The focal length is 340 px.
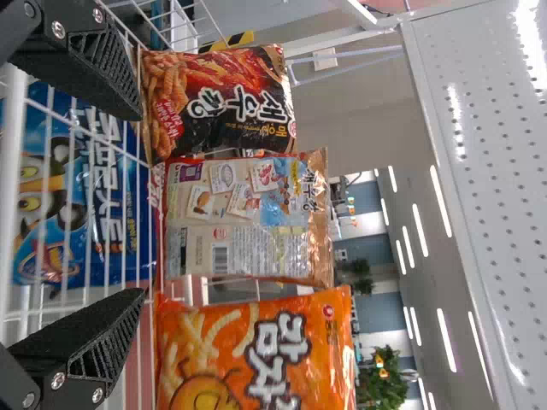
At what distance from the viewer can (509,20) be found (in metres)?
0.43

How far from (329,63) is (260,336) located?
1.56m

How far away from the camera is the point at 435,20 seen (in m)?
0.46

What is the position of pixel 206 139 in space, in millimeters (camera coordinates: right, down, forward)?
(-93, -83, 440)

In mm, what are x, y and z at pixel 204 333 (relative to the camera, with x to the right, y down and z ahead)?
(-77, 138, 355)

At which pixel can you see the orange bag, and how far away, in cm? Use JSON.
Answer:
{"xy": [256, 350], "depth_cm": 35.0}

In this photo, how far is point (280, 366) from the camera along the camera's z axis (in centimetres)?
34.6

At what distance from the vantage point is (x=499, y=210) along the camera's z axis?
37.5cm

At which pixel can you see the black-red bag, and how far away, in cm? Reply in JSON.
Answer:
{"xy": [218, 102], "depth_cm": 41.7}

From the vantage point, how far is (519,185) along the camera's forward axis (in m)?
0.38

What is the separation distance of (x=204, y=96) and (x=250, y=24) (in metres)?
1.77

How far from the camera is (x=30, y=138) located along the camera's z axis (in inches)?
15.28

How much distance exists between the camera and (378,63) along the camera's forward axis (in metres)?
1.60

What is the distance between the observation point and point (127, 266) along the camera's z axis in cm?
41.4

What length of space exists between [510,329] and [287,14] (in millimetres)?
1943

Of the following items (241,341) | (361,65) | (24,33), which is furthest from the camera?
(361,65)

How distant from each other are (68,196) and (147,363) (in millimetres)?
208

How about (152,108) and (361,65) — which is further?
(361,65)

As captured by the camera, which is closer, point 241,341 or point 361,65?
point 241,341
